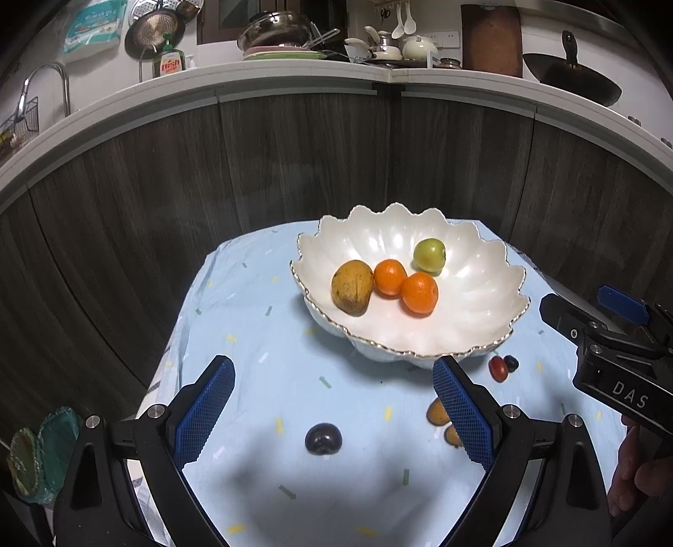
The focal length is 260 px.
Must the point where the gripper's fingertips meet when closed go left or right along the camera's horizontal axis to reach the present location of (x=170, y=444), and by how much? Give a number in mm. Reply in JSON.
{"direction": "left", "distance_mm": 48}

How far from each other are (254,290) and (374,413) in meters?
0.23

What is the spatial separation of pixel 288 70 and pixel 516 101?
0.45 metres

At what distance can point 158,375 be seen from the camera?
23.6cm

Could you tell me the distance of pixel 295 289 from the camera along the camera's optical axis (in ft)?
1.12

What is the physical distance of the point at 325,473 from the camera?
0.17m

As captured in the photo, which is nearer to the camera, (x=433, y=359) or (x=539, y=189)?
(x=433, y=359)

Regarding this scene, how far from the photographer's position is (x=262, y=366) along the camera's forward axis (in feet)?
0.82

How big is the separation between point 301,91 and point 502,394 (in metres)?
0.60

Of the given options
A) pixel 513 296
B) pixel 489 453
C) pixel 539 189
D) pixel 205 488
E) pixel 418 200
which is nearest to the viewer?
pixel 489 453

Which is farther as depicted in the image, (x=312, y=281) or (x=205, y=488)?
(x=312, y=281)

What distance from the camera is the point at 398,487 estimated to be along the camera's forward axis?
15.4cm

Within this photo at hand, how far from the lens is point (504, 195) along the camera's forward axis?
43.9cm

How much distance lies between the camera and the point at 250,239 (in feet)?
1.47

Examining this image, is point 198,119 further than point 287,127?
No

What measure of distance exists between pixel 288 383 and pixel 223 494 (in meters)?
0.13

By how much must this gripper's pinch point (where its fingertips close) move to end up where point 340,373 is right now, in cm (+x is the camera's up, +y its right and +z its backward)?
(-5.2, 0.7, -11.4)

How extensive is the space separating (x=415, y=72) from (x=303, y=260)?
536 mm

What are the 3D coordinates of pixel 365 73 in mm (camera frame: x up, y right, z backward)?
(496, 74, -447)

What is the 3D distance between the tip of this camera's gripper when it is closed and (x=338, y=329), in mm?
87

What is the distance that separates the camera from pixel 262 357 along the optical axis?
0.26m

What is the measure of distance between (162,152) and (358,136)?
44.7 cm

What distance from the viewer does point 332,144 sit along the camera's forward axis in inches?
21.05

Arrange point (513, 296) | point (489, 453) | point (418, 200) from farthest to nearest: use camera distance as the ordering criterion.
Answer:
point (418, 200)
point (513, 296)
point (489, 453)

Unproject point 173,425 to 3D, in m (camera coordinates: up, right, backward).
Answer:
(-0.043, -0.049, -0.059)

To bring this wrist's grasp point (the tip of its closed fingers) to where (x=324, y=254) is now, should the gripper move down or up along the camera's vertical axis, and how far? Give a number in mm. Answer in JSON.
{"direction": "up", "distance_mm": 77}

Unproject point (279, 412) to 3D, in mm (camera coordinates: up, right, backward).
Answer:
(-115, -49, -211)
